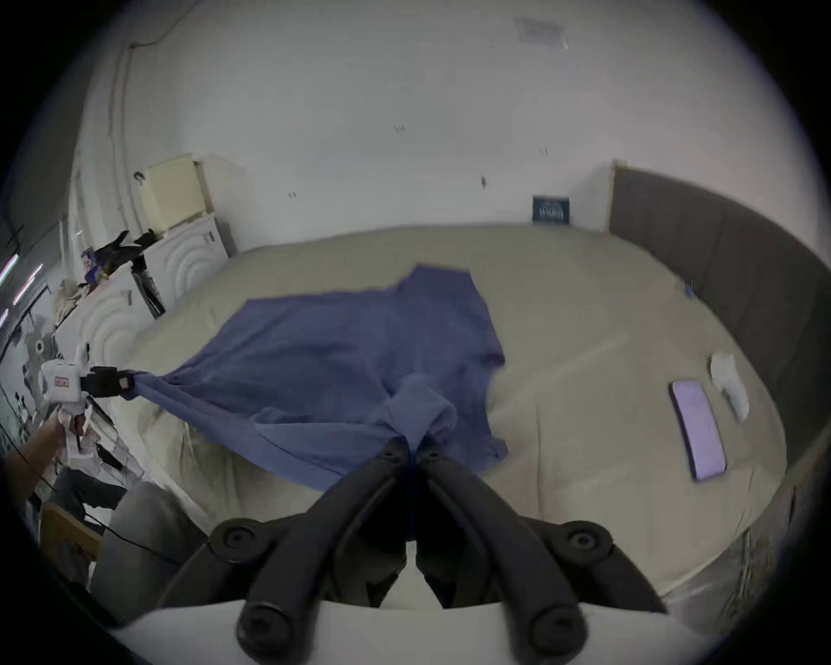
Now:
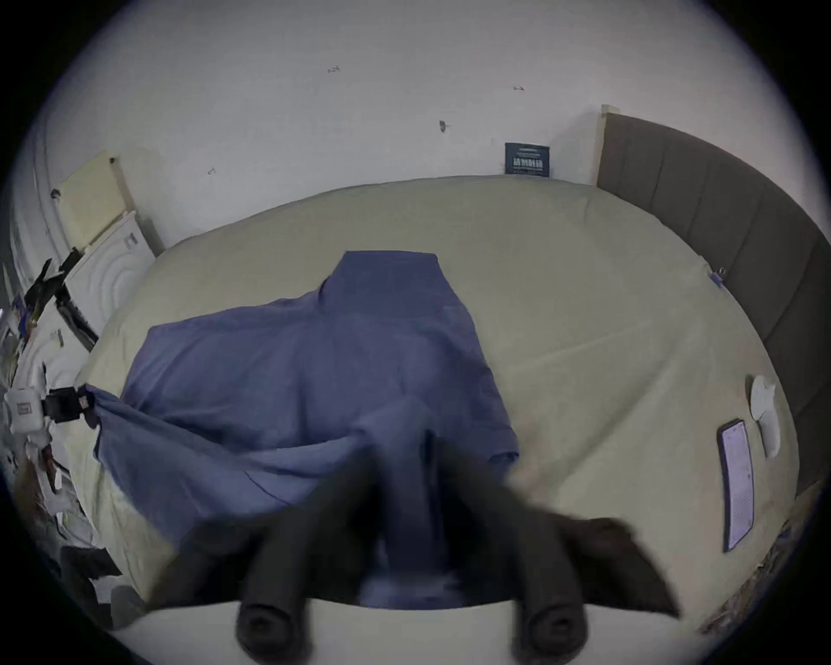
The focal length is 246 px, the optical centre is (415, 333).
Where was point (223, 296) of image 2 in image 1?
[318, 285]
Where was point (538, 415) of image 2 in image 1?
[521, 347]
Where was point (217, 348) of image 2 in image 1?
[327, 307]
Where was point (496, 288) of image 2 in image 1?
[506, 291]
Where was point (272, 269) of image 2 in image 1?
[357, 273]
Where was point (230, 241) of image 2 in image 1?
[310, 253]
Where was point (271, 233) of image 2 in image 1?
[348, 251]
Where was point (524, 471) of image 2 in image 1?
[511, 369]
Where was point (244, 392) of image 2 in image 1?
[350, 327]
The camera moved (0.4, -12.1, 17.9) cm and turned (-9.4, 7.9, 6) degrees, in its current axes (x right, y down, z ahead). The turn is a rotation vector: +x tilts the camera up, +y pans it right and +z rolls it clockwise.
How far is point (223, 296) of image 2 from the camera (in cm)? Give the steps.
In image 1: (318, 285)
Lens distortion: too large to triangulate
Depth by eye ~ 37.0 cm
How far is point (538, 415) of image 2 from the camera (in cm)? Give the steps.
In image 1: (521, 347)
Lens distortion: too large to triangulate
Depth by eye ~ 18.5 cm
